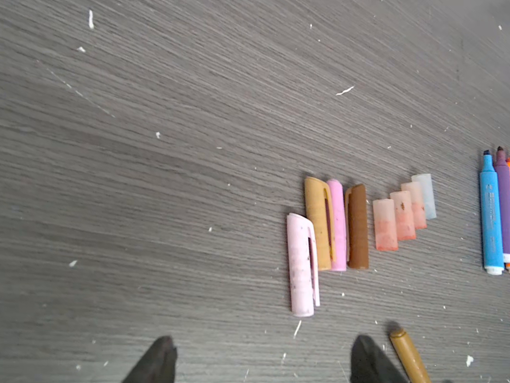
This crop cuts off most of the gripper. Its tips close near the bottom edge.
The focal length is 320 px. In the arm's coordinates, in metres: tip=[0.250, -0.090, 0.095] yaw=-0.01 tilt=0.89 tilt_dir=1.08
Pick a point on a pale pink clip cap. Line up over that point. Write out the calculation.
Pale pink clip cap: pixel (301, 237)
Going straight down, the gripper lands at: (174, 323)
Gap right in the image ~ 0.074 m
Gap up in the image ~ 0.044 m
Image right, in the arm's axes = (cos(yaw), sin(yaw)) = (cos(-0.01), sin(-0.01)) = (1.000, -0.010)
Image up, in the arm's axes = (-sin(yaw), cos(yaw)) = (0.010, 1.000)
Move = gap right * image right + gap up * image up = 0.074 * (1.000, -0.010) + 0.044 * (0.010, 1.000) = (0.074, 0.043) m
Target = tip + move = (0.250, -0.090) + (0.074, 0.043) = (0.324, -0.047) m
Length of the move = sqrt(0.074**2 + 0.043**2) = 0.086 m
Lined up before moving (within 0.02 m)? 0.086 >= 0.02, so no
